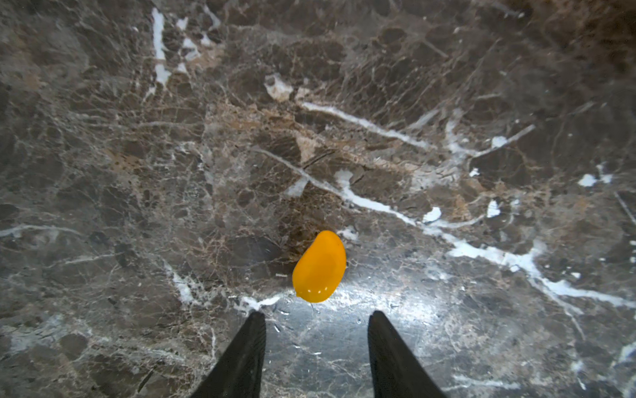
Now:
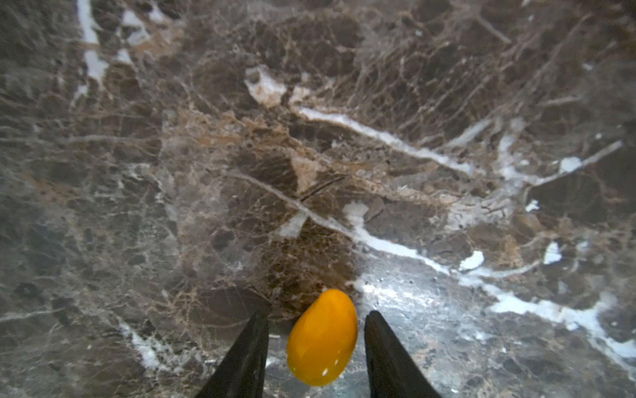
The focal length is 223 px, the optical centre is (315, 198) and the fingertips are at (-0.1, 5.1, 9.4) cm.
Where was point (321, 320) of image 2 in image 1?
[317, 254]
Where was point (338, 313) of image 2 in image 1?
[330, 248]
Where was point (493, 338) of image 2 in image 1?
[453, 278]
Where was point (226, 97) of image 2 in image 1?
[251, 95]
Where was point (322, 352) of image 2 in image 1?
[318, 277]
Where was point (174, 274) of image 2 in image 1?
[208, 225]
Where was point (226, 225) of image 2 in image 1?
[248, 186]
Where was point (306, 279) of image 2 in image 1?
[307, 228]
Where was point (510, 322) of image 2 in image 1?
[466, 265]
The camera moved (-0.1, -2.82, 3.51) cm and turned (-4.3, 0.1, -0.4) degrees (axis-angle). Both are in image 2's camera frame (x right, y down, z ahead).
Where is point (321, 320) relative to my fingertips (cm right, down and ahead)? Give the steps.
Same point in image 1: (317, 254)
Lens distortion: small
Without the rotation = (317, 254) rotated by (4.3, -0.1, 0.4) degrees = (316, 237)
Parallax in y = 237 - 320 = -83 px
Pixels from centre = 237 - 198 = 39 px
Depth = (focal length * move down - pixels from centre * move ahead) / parallax = (223 * (-2.82) - 39 * 3.51) / (-83) = (-628.86 - 136.89) / (-83) = -765.75 / (-83) = 9.2 cm
Right of the camera: about 0.2 cm
Down from the camera: about 4.7 cm
Offset = (right, down, depth) - fingertips = (0.2, 4.7, 9.2) - (-0.1, 5.1, 9.4) = (0.3, -0.4, -0.2) cm
Between the fingers? yes
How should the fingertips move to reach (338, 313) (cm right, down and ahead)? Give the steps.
Same point in image 1: (330, 248)
Lens distortion: small
Without the rotation = (330, 248) rotated by (4.3, -0.1, 0.4) degrees = (329, 231)
Parallax in y = 231 - 313 = -82 px
Pixels from centre = 231 - 198 = 33 px
Depth = (focal length * move down - pixels from centre * move ahead) / parallax = (223 * (-2.82) - 33 * 3.51) / (-82) = (-628.86 - 115.83) / (-82) = -744.69 / (-82) = 9.1 cm
Right of the camera: about 0.9 cm
Down from the camera: about 4.4 cm
Offset = (right, down, depth) - fingertips = (0.9, 4.4, 9.1) - (-0.1, 5.1, 9.4) = (1.0, -0.7, -0.3) cm
Between the fingers? yes
